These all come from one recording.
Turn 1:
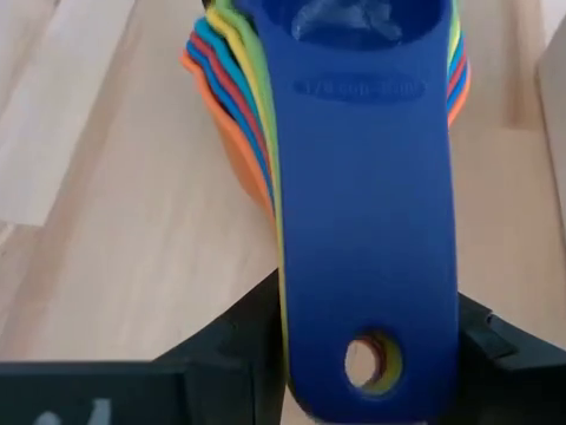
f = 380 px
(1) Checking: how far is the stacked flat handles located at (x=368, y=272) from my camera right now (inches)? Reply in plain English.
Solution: The camera is 2.9 inches from the stacked flat handles located at (x=368, y=272).
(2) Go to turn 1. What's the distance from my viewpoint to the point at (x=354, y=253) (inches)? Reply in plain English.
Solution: 2.9 inches, roughly.
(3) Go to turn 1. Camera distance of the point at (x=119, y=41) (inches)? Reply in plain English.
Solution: 8.9 inches, roughly.
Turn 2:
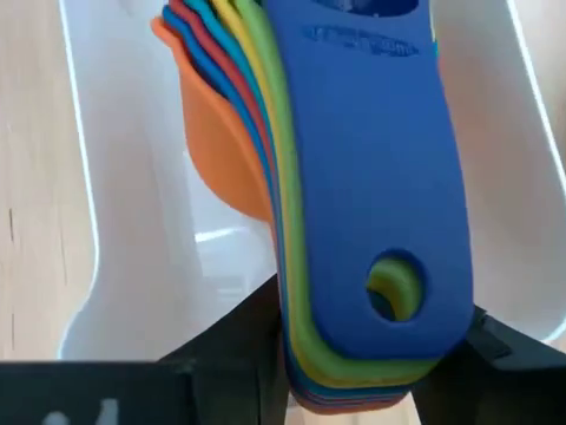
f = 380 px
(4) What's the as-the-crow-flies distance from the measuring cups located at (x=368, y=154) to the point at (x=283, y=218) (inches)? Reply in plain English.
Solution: Best guess: 0.8 inches.
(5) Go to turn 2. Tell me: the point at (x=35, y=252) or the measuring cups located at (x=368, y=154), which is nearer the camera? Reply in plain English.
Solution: That would be the measuring cups located at (x=368, y=154).
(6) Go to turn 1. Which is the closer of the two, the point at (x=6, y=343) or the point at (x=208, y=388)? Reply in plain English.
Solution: The point at (x=208, y=388), it seems.
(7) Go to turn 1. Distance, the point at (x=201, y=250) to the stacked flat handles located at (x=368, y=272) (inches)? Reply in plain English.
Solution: Looks like 4.6 inches.
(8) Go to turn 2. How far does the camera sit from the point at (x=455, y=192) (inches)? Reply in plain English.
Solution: Maybe 2.7 inches.
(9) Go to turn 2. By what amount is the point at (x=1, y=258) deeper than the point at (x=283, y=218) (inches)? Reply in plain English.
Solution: Around 4.8 inches, I think.
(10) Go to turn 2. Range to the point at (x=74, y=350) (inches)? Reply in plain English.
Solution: Estimated at 7.1 inches.
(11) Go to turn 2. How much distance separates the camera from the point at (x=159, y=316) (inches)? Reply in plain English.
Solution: Somewhere near 7.2 inches.
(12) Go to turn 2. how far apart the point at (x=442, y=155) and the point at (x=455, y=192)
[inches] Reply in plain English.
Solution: Estimated: 0.3 inches.
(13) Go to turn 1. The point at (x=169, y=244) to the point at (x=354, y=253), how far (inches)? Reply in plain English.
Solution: I'd say 4.9 inches.
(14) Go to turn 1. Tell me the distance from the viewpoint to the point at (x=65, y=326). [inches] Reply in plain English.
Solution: Roughly 6.6 inches.
